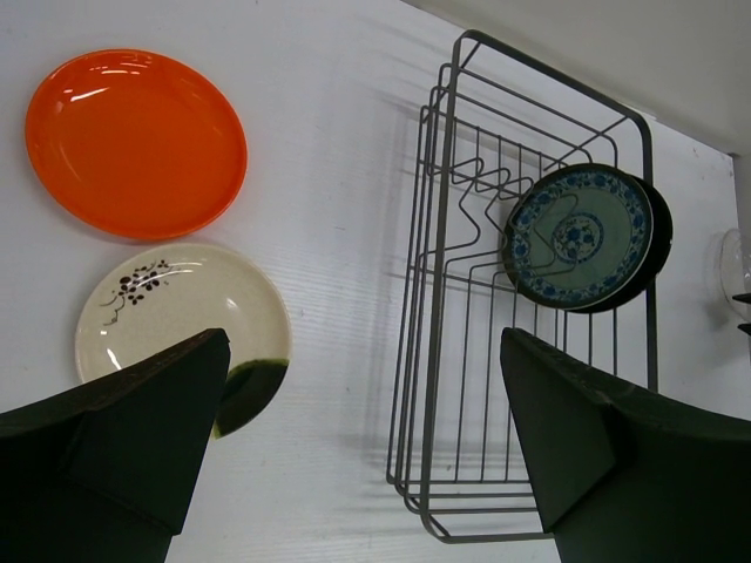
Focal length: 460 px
Question: Relative to the gripper's fingertips, which is farther away, the grey-teal patterned plate at (580, 229) or the cream plate at (173, 292)?
Answer: The grey-teal patterned plate

Question: In the photo, compared with the grey-teal patterned plate at (580, 229), is the orange plate at (136, 141) down or up?
Answer: Up

Question: Which sideways direction, as seen in the image, moves the gripper toward the orange plate at (136, 141)?
Answer: Left

